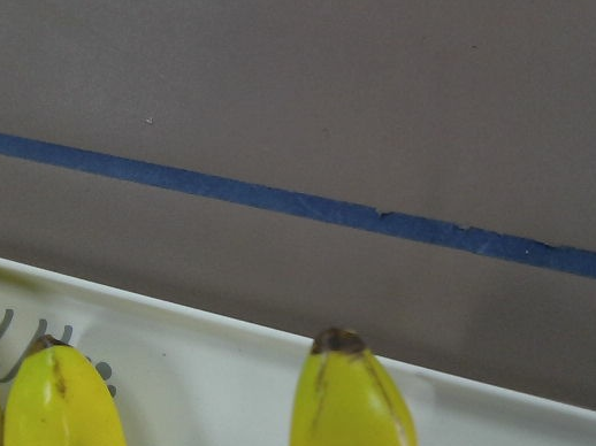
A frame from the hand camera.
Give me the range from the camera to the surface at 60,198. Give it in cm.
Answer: 23.9 centimeters
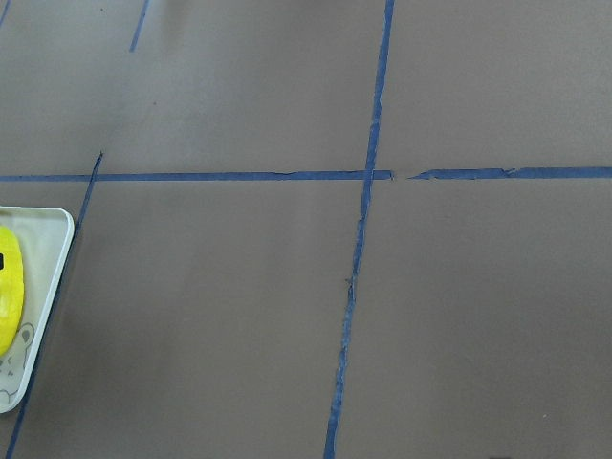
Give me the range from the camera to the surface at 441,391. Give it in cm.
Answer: 36.4 centimeters
